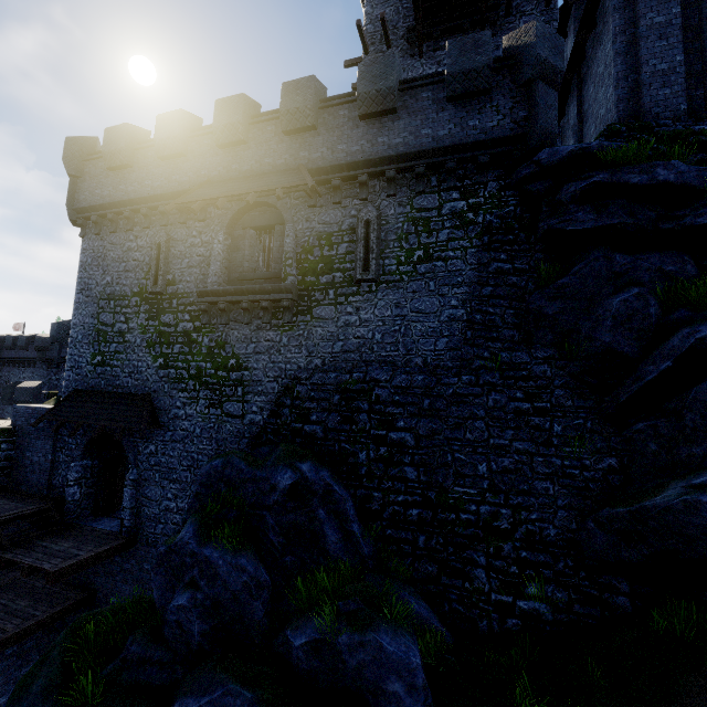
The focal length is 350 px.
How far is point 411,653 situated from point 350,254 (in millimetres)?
11030

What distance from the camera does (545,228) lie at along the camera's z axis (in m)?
10.0

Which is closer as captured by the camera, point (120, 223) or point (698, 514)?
point (698, 514)

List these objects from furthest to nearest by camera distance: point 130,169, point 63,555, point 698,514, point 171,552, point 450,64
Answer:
point 130,169 → point 63,555 → point 450,64 → point 171,552 → point 698,514

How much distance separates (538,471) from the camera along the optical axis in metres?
9.30

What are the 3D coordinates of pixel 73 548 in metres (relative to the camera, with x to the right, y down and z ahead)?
(-10.03, 6.98, 12.66)

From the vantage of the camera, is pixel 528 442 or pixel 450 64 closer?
pixel 528 442

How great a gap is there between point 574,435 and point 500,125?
954cm

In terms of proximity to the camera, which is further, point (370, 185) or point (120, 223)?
point (120, 223)

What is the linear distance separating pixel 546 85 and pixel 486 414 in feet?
33.2

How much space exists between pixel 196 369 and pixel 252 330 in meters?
2.89

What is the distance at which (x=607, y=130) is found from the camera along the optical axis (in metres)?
10.0

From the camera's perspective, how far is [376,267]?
39.7 ft

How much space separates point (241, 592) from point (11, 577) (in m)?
14.0

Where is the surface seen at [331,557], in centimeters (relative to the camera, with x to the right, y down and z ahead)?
(-57, 539, 935)

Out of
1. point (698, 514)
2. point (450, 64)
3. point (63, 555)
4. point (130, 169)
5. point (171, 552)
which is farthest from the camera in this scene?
point (130, 169)

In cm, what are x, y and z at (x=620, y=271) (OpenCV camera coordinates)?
(673, -208, 891)

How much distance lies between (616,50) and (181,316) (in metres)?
17.2

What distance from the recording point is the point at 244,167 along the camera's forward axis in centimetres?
1395

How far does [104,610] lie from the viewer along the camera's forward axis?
1062 centimetres

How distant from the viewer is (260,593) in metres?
8.24

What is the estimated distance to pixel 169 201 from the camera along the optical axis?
15.0m

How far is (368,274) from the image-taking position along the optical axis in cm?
1212
